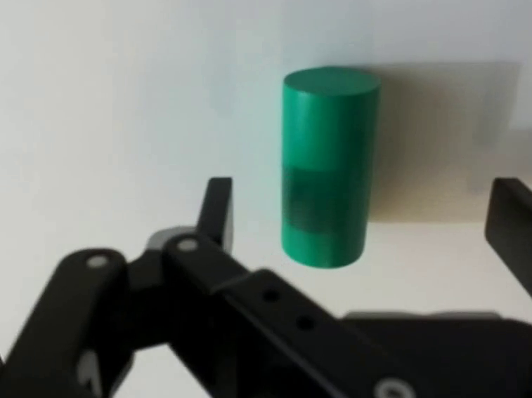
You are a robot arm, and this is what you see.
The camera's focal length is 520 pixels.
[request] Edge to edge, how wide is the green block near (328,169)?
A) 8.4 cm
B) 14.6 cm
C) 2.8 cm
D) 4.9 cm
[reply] C
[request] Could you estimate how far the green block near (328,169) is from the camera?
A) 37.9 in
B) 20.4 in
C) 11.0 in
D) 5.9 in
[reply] D
